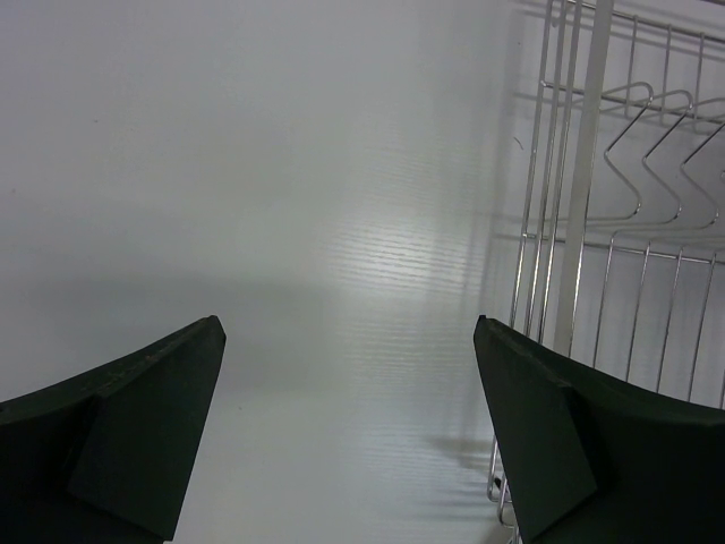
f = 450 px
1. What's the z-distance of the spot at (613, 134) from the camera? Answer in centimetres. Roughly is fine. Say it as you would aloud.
Thirty-five centimetres
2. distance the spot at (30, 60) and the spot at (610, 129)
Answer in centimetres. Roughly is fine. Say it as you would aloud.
Forty-one centimetres
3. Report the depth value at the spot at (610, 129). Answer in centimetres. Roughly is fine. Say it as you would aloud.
Thirty-five centimetres
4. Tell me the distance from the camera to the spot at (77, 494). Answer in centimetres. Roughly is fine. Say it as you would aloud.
Seven centimetres
